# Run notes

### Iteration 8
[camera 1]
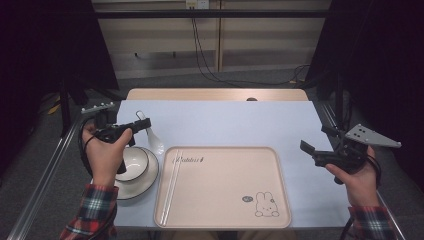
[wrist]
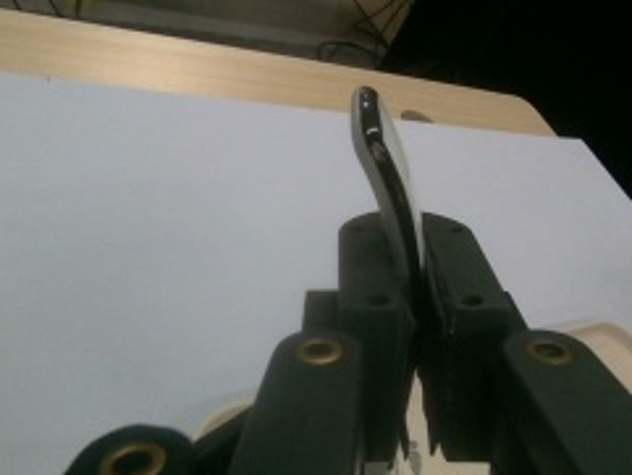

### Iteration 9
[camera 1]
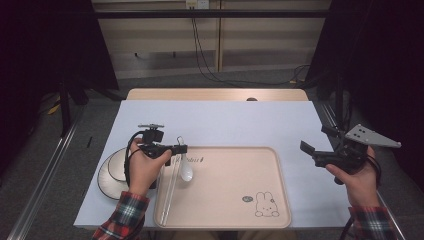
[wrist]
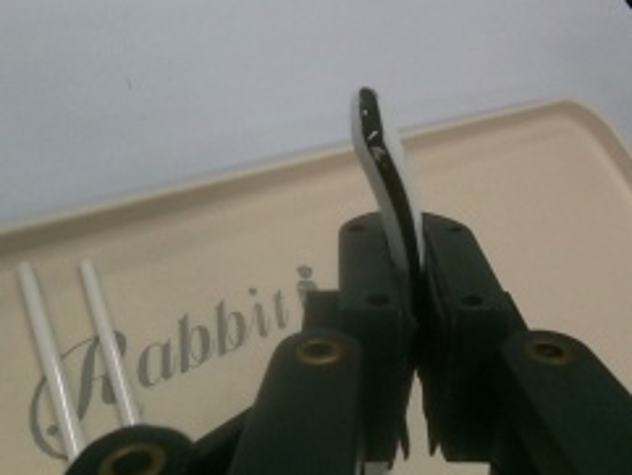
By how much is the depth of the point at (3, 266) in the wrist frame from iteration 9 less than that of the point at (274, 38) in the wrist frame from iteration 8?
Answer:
1.838m
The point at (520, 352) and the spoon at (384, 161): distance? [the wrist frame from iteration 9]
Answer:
About 0.034m
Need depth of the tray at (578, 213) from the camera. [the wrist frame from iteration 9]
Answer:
About 0.313m
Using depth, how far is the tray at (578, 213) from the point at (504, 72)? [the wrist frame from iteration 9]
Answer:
About 0.104m
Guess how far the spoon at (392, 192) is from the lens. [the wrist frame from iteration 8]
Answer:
About 0.086m
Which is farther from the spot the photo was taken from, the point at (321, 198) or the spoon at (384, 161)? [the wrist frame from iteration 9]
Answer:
The point at (321, 198)
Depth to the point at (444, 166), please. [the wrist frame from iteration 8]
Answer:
About 0.515m
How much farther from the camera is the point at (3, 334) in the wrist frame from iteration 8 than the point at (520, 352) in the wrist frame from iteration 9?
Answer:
0.190m
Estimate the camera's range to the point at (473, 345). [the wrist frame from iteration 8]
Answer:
About 0.077m
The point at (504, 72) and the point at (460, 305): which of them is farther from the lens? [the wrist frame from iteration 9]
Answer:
The point at (504, 72)
